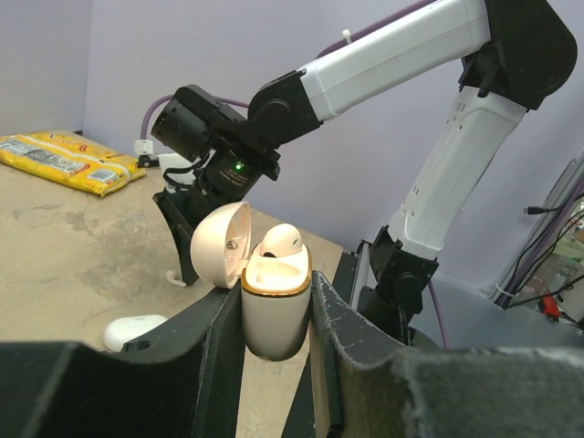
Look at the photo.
What is the direct line distance between the point at (547, 49) and the small white hook at pixel (174, 275)? Report lengths in centimetres. Use a full sentence.

The estimated distance from the small white hook at pixel (174, 275) to the point at (547, 49) is 48.8 centimeters.

Please tell me the depth of the small white hook at pixel (174, 275) as seen from the camera. Report lengths in centimetres. Use a full sentence.

The range from the camera to the small white hook at pixel (174, 275) is 48.9 centimeters.

Give the depth of the point at (276, 232) relative to the camera. Report lengths in centimetres. Use a full sentence.

The distance from the camera to the point at (276, 232) is 13.6 centimeters.

Find the distance between the point at (382, 177) and the charging case at pixel (275, 311). Report lengths in centimetres. Use a full sentence.

A string stretched from the point at (382, 177) to the charging case at pixel (275, 311) would measure 65.6 centimeters.

Can you tell me whether the charging case at pixel (275, 311) or the point at (248, 74) is closer to the camera? Use a full sentence.

Between the charging case at pixel (275, 311) and the point at (248, 74), the one that comes first in depth is the charging case at pixel (275, 311).

